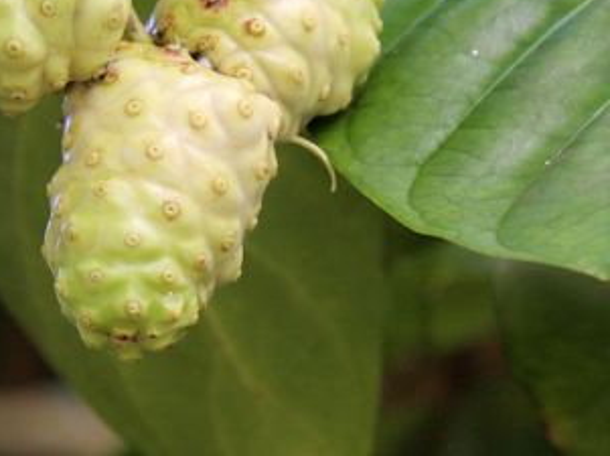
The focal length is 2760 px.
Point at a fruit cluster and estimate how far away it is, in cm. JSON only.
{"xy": [146, 98], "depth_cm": 57.1}
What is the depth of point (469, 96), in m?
0.618
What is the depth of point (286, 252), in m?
0.741
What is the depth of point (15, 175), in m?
0.765
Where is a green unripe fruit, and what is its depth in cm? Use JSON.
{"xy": [153, 197], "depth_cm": 55.6}
